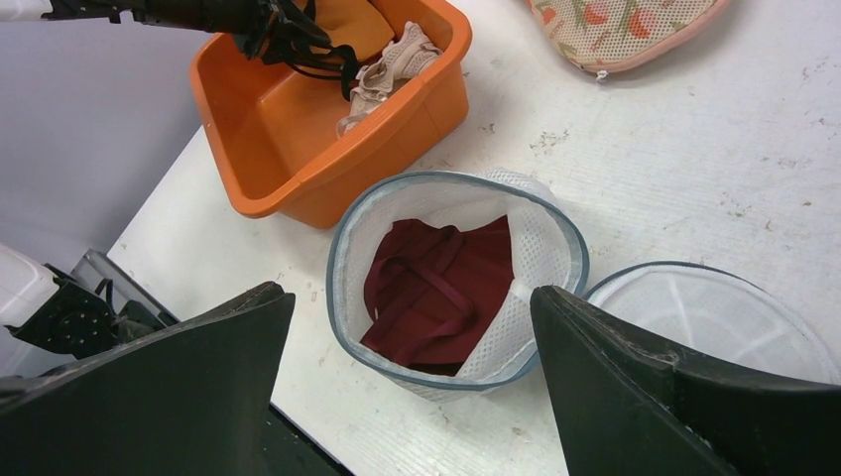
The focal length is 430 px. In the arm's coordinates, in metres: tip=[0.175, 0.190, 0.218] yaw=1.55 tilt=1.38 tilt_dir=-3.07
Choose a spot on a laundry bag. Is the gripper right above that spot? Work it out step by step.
Laundry bag: at (462, 202)
Going straight down, the gripper lands at: (517, 372)
Offset right in the picture ≈ -0.029 m
Offset up in the picture ≈ 0.136 m
Picture right, in the arm's axes = (cos(yaw), sin(yaw)) = (cos(1.55), sin(1.55)) = (0.021, 1.000)
Picture up, in the arm's axes = (-sin(yaw), cos(yaw)) = (-1.000, 0.021)
Move = offset right * picture right + offset up * picture up = -0.029 * (0.021, 1.000) + 0.136 * (-1.000, 0.021) = (-0.137, -0.026) m
Goal = tip + move = (0.175, 0.190) + (-0.137, -0.026) = (0.038, 0.164) m
Length of the move = sqrt((-0.137)^2 + (-0.026)^2) = 0.139 m
Lined up (within 0.02 m)? 0.139 >= 0.02, so no
